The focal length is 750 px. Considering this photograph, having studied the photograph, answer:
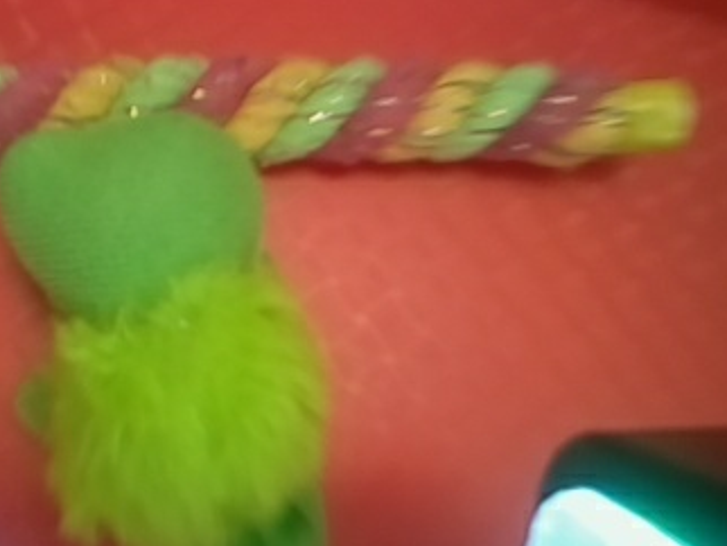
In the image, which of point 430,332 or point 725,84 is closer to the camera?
point 430,332

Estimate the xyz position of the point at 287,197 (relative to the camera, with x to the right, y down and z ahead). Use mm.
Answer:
(-13, -13, 129)

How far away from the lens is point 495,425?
13.1 centimetres

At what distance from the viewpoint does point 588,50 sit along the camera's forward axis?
0.503ft

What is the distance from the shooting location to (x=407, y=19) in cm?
14.5

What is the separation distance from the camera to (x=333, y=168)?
0.435 feet

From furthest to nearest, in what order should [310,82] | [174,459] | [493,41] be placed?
[493,41] > [310,82] > [174,459]

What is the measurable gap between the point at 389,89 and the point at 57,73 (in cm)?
5.4

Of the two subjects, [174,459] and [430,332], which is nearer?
[174,459]

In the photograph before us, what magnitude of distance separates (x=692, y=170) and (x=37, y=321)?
0.415 ft

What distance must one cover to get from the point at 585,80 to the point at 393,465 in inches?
2.90

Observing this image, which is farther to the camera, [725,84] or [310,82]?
[725,84]

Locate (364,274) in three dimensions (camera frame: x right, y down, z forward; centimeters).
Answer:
(0.0, 0.0, 13.0)

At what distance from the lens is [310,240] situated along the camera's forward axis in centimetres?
12.9

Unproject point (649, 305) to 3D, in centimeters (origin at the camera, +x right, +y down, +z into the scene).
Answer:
(5.3, 0.6, 14.5)

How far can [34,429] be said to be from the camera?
109mm

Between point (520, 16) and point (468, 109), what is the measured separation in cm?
3.4

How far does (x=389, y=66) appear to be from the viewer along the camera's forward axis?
0.129m

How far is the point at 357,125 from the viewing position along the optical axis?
0.125 metres

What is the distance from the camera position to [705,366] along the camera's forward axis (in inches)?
5.71

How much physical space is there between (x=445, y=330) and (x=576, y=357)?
0.083 ft

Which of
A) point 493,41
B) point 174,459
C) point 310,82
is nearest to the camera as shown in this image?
point 174,459

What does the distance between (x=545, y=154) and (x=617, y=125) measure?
1.3 centimetres
